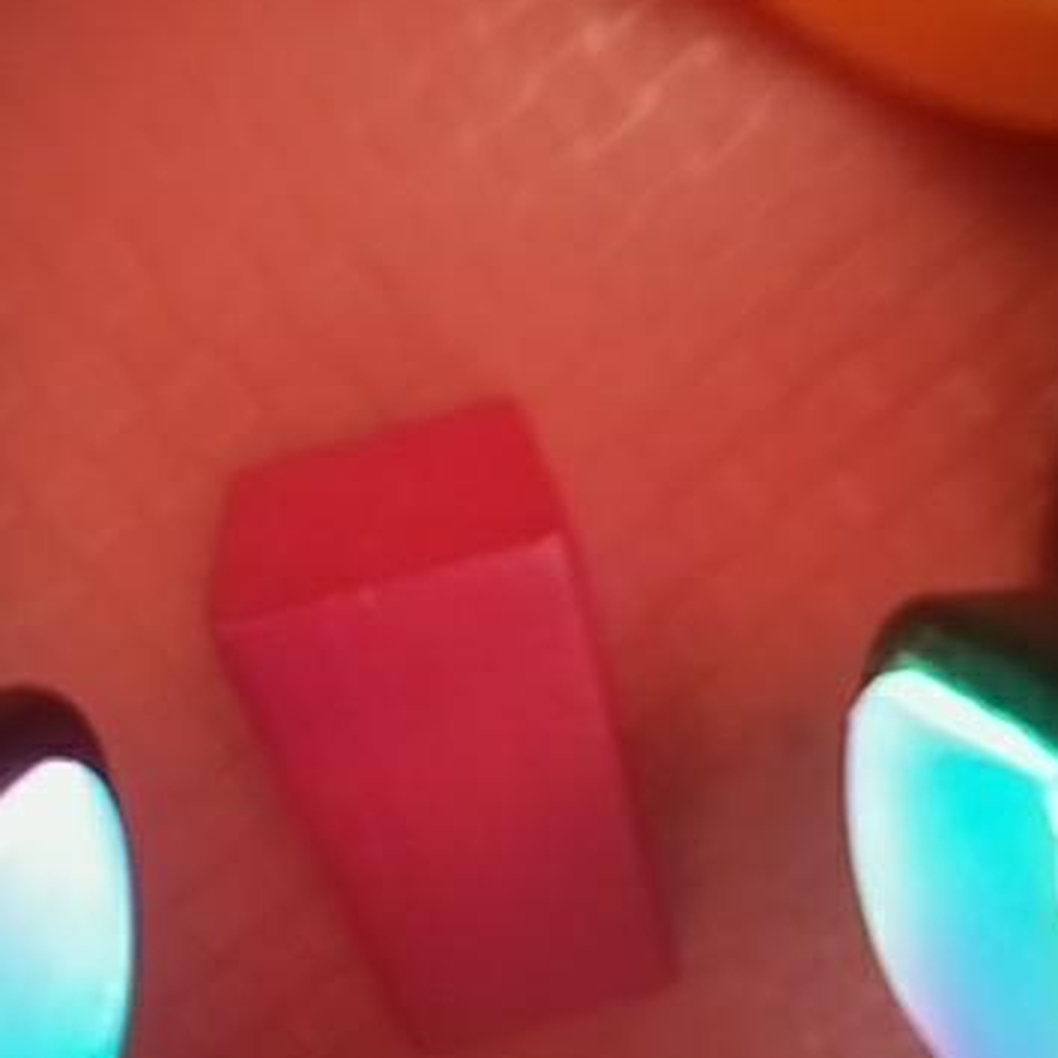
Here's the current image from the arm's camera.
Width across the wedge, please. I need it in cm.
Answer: 2.8
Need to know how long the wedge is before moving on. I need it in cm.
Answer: 6.1
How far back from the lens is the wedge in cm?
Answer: 8.1
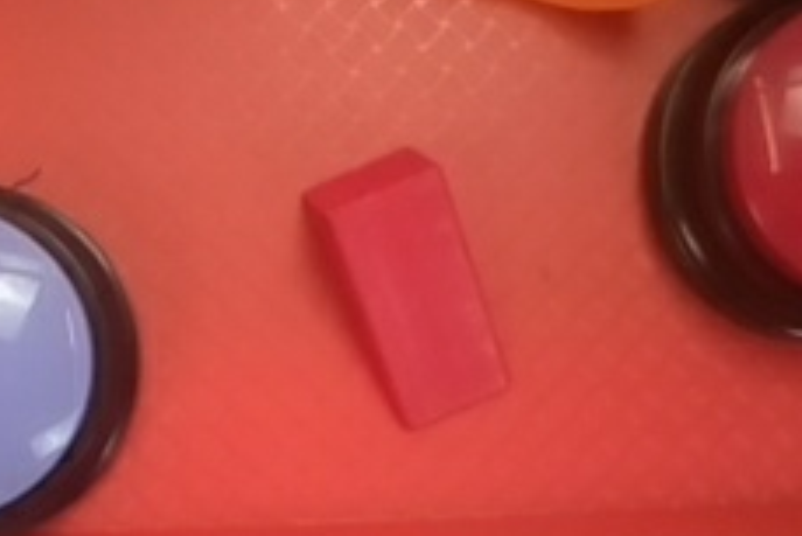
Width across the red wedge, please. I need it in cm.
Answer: 3.1
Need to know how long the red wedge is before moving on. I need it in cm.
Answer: 6.5
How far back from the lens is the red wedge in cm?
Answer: 27.5
